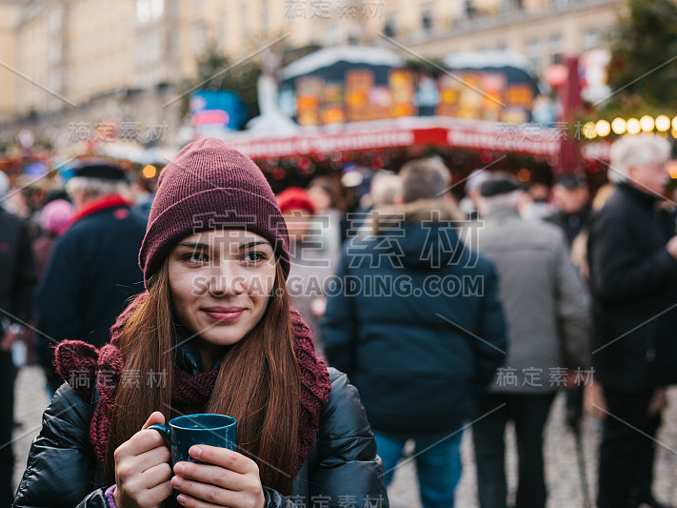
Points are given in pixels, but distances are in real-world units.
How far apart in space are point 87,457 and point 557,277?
2.57 metres

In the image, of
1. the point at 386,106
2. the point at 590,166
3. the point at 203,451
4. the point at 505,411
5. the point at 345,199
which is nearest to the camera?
the point at 203,451

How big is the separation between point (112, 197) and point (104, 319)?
1.89 ft

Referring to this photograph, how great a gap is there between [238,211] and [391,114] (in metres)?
16.9

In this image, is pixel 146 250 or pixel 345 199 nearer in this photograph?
pixel 146 250

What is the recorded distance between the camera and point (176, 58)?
1188 inches

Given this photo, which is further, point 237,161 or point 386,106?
point 386,106

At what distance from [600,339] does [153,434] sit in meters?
2.89

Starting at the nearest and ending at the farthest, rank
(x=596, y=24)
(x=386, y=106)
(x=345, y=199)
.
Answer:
1. (x=345, y=199)
2. (x=386, y=106)
3. (x=596, y=24)

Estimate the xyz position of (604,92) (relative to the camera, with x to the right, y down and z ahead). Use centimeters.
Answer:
(517, -313, 1261)

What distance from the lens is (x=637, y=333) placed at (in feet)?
10.7

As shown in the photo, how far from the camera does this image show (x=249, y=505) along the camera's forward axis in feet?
3.35

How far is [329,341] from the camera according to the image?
2.71m

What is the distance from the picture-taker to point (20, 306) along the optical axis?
11.7 feet

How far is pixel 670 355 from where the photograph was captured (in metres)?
3.21

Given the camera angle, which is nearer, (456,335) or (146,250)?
(146,250)

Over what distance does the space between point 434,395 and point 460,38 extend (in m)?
31.1

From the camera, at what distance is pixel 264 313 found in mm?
1353

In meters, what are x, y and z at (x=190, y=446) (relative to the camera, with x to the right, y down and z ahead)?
(-0.22, 0.29, 0.98)

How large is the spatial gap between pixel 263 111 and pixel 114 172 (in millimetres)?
16578

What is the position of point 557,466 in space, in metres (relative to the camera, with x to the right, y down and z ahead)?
(1.41, 1.37, 4.16)

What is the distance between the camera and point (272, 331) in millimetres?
1339

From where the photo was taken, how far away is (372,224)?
2.77m
